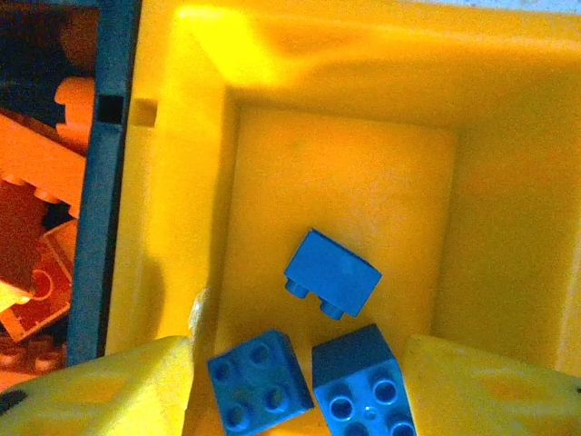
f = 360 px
Q1. Camera view: the orange lego located at (24,361) left or right of the gripper?
A1. left

Q2. how much distance between gripper fingers and the yellow container located at (408,131)
In cm, please.
A2. 10.9

Q3. In your own frame, how far and which ways do you need to move to touch the dark blue lego located at (260,391) (cm)? Count left and up and forward as positive.
A3. +1.3, -3.9, +1.9

Q4. Along the gripper's own up/down axis, how far is the orange lego located at (24,361) from the gripper's pointing line (cm)? Positive means up.
A4. -4.3

